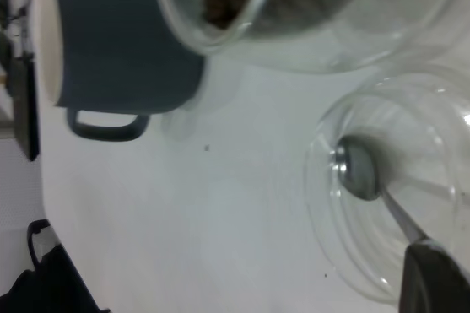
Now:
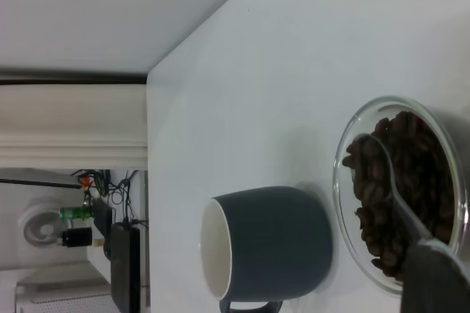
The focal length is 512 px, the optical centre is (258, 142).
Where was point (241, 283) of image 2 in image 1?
[78, 89]
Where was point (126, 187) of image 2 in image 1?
[24, 17]
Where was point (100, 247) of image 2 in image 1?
[3, 84]
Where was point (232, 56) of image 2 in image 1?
out of view
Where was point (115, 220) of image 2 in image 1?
[14, 55]
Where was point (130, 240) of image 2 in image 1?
[27, 76]
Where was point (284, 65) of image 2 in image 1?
out of view
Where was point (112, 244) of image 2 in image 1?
[12, 80]
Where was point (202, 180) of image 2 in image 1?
out of view
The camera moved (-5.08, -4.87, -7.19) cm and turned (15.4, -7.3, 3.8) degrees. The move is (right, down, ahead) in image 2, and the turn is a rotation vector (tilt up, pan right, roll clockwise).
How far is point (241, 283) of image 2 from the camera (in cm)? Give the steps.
In image 1: (78, 89)
Lens distortion: small
Corrected for the turn = (78, 89) rotated by (-15.4, 7.3, -3.8) degrees = (149, 237)
Shift in x = 149 - 241 = -92 px
Pixels from centre = 149 - 258 = -109 px
Depth = (focal length * move right - pixels from centre * move ahead) / shift = (512 * (-5.08) - (-109) * (-7.19)) / (-92) = (-2600.96 - 783.71) / (-92) = -3384.67 / (-92) = 36.8 cm
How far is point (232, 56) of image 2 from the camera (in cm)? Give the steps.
In image 1: out of view, so can't triangulate
Depth by eye ~ 60.3 cm
